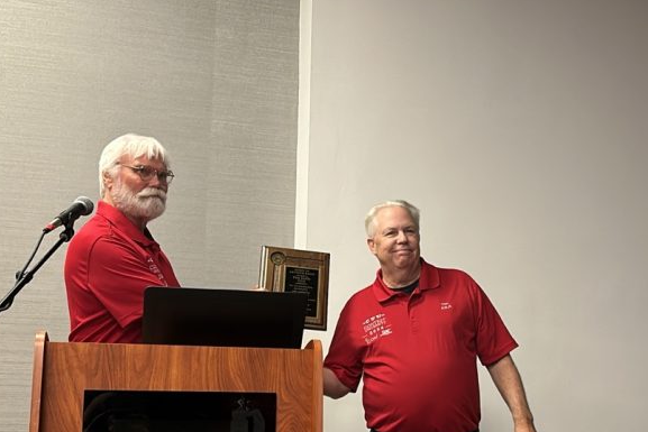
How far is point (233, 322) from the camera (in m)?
1.864
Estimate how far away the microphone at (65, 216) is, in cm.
211.7
